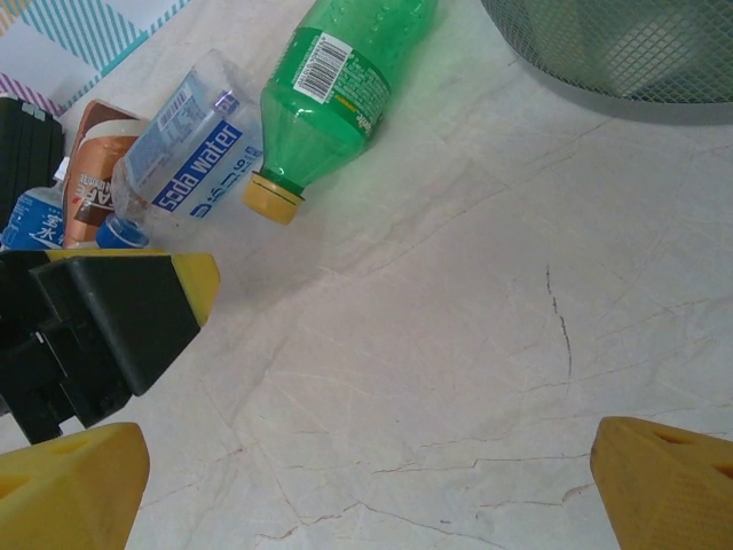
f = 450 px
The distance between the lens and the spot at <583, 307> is 17.9 centimetres.
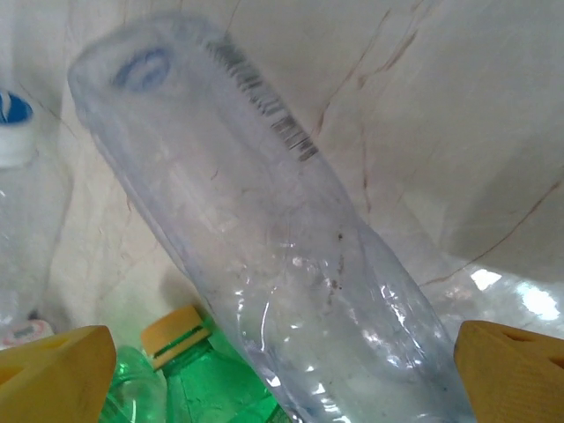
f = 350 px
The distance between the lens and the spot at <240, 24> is 11.6 centimetres.
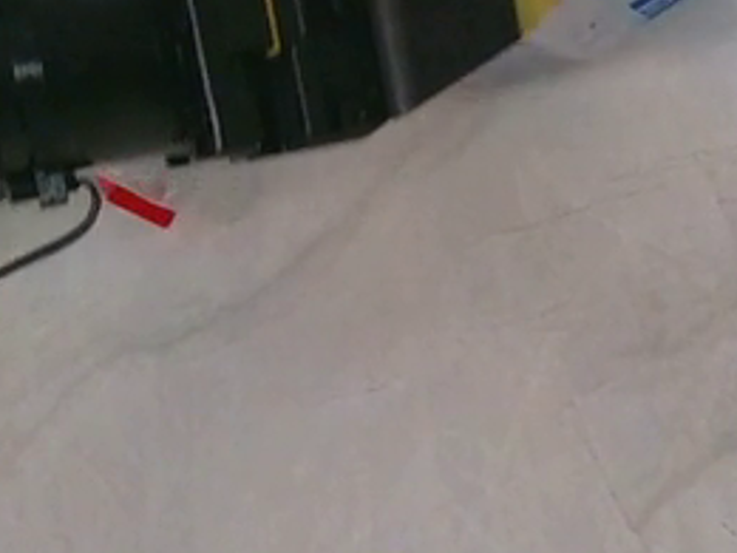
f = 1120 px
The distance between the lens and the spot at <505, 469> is 30.8 centimetres.
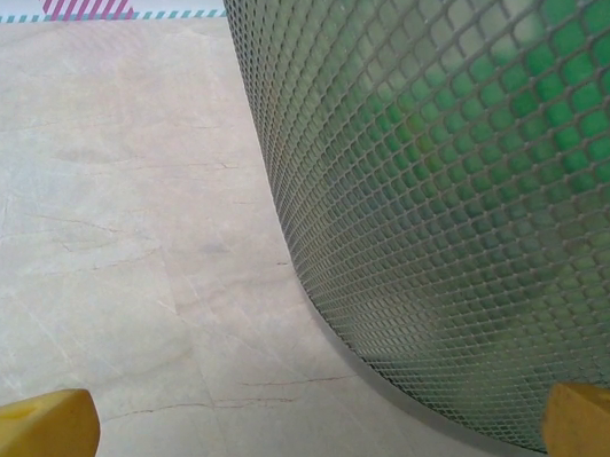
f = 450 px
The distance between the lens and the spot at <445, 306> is 10.0 centimetres.
